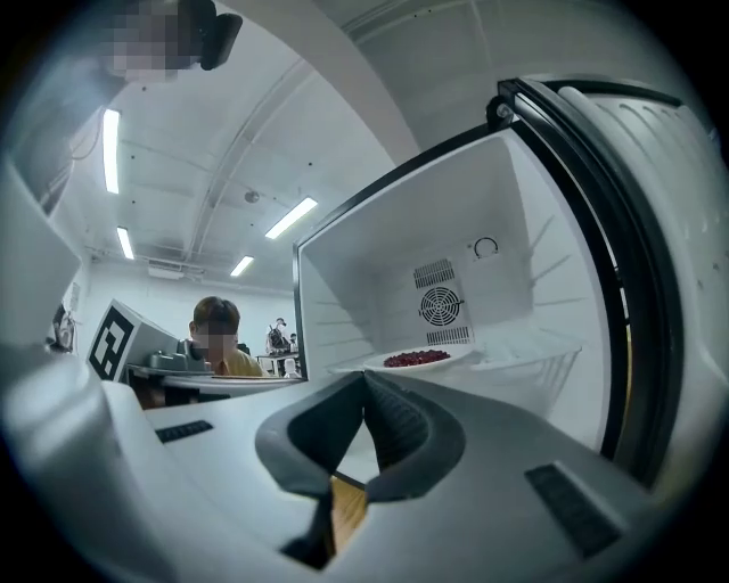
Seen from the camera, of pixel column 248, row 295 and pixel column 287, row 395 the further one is pixel column 248, row 295.
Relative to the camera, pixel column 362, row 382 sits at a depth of 99 mm.
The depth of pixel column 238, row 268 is 3548 mm.
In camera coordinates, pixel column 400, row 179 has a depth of 194 mm.
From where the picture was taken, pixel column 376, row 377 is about 97 mm away.
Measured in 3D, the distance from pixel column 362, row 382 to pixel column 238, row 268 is 4615 mm.
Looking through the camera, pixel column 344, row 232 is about 281 mm away.
